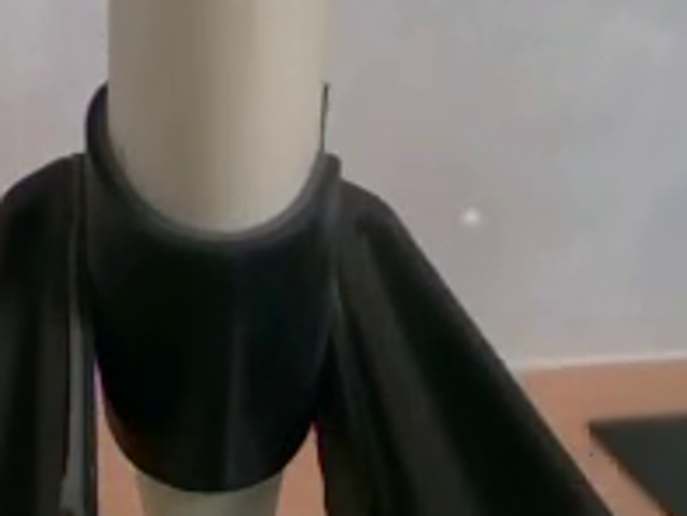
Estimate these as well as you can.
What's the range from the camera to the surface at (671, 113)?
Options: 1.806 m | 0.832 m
0.832 m
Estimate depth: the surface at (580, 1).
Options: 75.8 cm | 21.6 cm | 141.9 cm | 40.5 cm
75.8 cm
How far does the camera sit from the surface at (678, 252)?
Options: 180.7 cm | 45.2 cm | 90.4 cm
90.4 cm
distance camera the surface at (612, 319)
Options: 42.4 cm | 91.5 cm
91.5 cm
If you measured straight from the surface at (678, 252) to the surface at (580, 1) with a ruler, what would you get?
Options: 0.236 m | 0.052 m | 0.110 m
0.236 m
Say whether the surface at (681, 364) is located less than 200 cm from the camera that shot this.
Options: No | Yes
Yes
